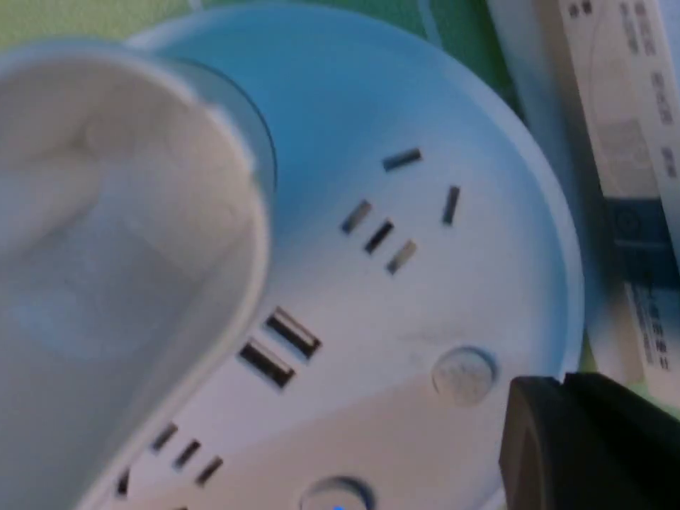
Input: Point to the cup-like holder. Don't guess: give absent if it isn't shown.
Output: <73, 261>
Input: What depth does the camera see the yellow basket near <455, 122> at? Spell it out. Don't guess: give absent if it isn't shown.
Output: absent
Input: For this image, is the spot at <108, 319> less than 270 millimetres away from the camera?
Output: Yes
